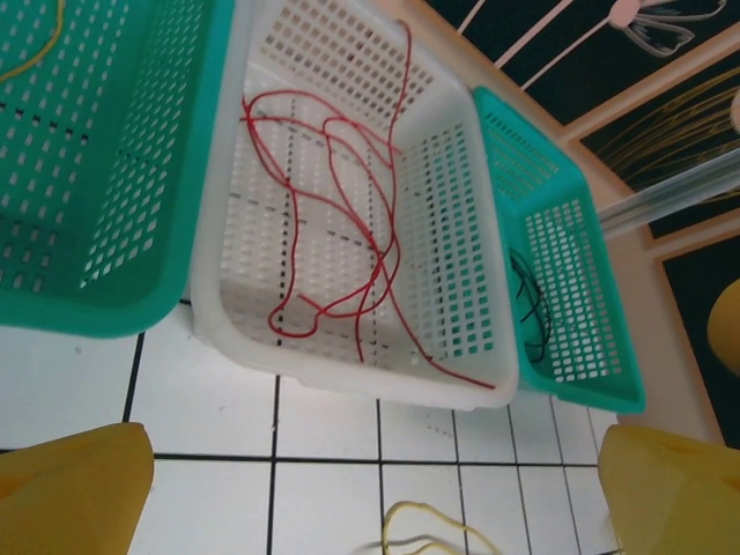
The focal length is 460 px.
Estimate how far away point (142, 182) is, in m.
0.25
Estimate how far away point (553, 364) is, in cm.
59.8
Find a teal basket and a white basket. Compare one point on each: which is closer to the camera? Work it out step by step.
Teal basket: at (586, 363), depth ≈ 57.2 cm
White basket: at (332, 49), depth ≈ 43.3 cm
Depths: 43.3 < 57.2
Answer: white basket
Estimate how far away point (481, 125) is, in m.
0.48
